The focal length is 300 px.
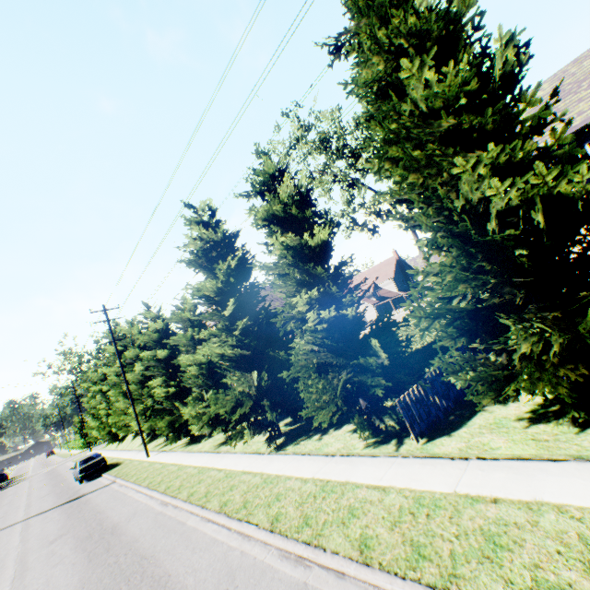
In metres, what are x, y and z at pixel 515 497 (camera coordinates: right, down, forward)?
(3.60, 3.30, 4.80)

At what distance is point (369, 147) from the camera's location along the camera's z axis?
723 centimetres

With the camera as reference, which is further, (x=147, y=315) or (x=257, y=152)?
(x=147, y=315)

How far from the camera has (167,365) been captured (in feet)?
72.5

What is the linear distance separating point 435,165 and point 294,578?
8.24m

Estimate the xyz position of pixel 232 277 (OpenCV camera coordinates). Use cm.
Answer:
(-297, -86, 1406)

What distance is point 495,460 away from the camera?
19.4ft

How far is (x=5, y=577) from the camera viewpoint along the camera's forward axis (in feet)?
33.4

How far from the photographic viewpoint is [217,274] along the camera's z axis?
562 inches

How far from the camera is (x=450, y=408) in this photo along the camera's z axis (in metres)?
8.77

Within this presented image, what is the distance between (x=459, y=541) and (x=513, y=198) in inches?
226

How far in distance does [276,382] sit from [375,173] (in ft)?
35.4

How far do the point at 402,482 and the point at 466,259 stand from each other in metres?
4.98

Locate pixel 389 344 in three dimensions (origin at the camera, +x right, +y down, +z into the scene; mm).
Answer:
(2843, 1484, 8875)

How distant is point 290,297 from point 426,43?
755 centimetres

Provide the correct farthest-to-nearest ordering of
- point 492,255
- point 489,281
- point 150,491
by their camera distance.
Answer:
point 150,491
point 489,281
point 492,255

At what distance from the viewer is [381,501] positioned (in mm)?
6031

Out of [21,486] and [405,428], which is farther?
[21,486]

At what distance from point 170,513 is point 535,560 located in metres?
10.5

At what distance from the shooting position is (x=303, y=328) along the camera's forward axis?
937cm

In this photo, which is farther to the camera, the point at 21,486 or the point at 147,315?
the point at 21,486

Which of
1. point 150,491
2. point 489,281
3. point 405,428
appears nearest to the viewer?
point 489,281

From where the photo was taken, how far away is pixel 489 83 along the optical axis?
6.48m
